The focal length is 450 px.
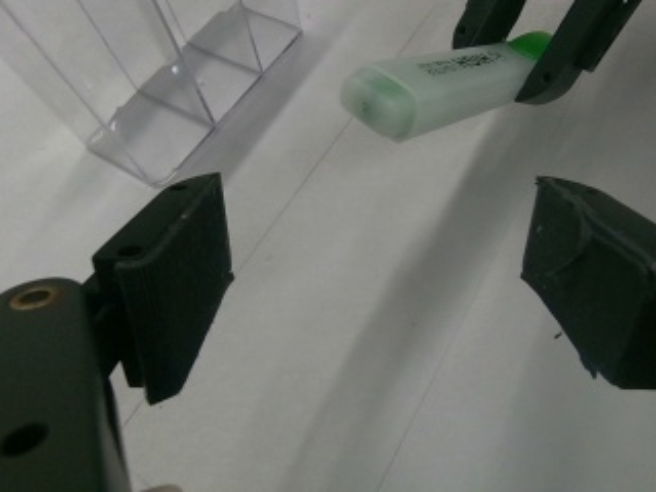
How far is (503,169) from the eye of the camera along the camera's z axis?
0.659 feet

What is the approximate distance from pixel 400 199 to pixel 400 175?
0.013m

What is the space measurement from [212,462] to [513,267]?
0.451 feet

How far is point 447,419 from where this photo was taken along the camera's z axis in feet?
0.512

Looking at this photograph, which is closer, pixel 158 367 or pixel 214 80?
pixel 158 367

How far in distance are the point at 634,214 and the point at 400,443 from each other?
0.358 ft

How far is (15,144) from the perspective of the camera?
24.2 cm

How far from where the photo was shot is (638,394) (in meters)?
0.152

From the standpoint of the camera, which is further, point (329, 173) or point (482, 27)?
point (329, 173)

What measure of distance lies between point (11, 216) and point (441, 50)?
0.236 metres

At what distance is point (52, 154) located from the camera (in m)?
0.236

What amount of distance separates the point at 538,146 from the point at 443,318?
98mm

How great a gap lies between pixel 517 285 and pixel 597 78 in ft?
0.414

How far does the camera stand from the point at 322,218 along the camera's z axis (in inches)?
7.88

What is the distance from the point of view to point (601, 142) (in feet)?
0.661

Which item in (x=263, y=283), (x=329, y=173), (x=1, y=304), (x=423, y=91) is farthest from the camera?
(x=329, y=173)

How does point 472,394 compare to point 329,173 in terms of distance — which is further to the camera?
point 329,173

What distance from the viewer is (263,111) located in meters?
0.232

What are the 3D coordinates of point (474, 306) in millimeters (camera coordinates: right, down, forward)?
(58, 24, 174)

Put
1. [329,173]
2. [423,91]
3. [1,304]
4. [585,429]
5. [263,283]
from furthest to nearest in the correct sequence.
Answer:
[329,173] → [263,283] → [585,429] → [423,91] → [1,304]

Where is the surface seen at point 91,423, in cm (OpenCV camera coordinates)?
(-2.8, 2.1, 5.3)

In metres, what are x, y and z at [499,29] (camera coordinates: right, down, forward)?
(0.063, -0.080, 0.160)

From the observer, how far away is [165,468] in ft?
0.527
